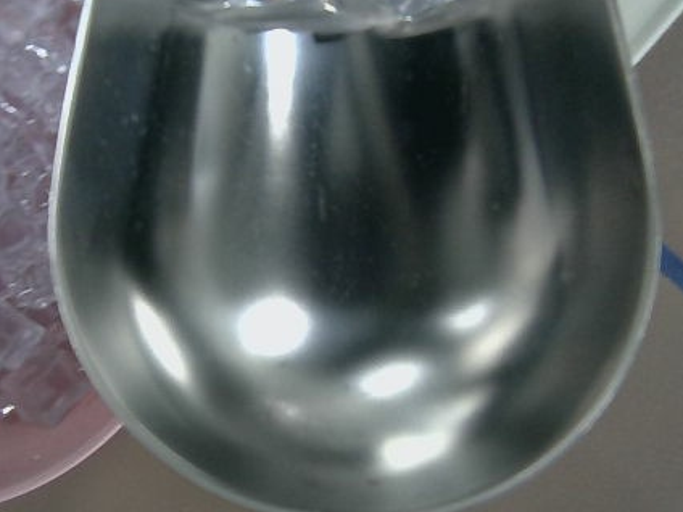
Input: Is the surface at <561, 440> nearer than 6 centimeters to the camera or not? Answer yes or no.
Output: No.
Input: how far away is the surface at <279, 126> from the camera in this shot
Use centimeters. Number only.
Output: 15.3
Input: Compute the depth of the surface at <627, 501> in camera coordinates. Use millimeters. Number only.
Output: 332
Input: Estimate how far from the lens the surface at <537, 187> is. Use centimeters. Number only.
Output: 14.9
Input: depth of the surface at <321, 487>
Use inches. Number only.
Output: 4.8
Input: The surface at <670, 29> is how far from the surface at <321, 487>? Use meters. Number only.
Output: 0.293
